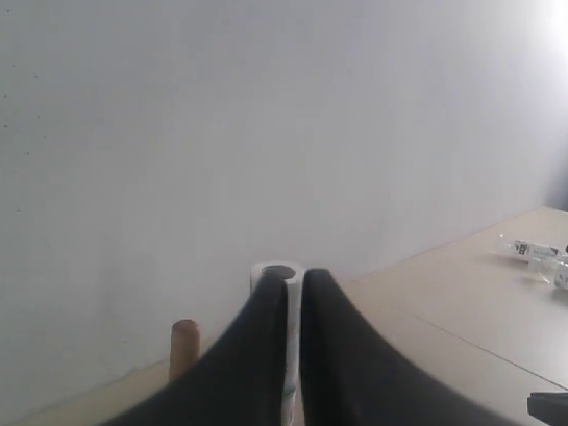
distance from the point at column 167, row 330 to the point at column 474, row 331 (cm) ... 62.7
the point at column 158, row 19 distance from viewpoint (cm) ... 71.0
the point at column 167, row 330 depth from viewpoint (cm) ... 90.2
the point at column 423, row 120 or the point at column 497, row 193 farther away ... point at column 497, row 193
est. distance the point at column 423, row 120 to the point at column 158, row 19 (cm) ... 73.7
the point at column 215, row 126 camera range (cm) ... 83.0
the point at column 397, row 67 depth estimate (cm) ... 110.3
